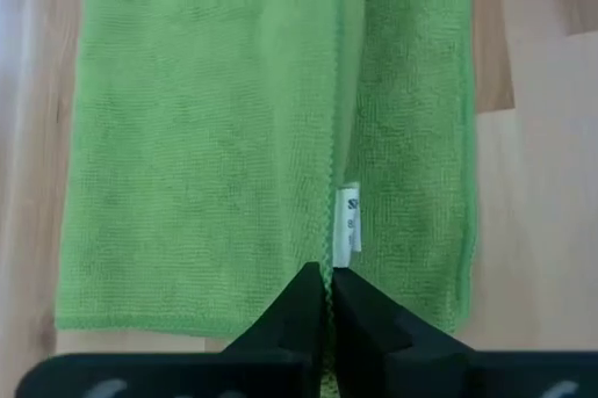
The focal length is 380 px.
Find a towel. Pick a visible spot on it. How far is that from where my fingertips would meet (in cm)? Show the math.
Where the fingertips would meet: pixel (320, 278), depth: about 11.0 cm
Towel: pixel (257, 102), depth: about 16.9 cm
Forward = object depth - fingertip depth = 16.9 - 11.0 = 5.9 cm
Right of the fingertips: about -2.3 cm
Down from the fingertips: about -6.9 cm
Total distance = sqrt(forward^2 + right^2 + down^2) = sqrt(5.9^2 + (-2.3)^2 + (-6.9)^2) = 9.4 cm
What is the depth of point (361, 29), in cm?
16.0
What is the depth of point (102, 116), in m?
0.189
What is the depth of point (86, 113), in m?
0.191
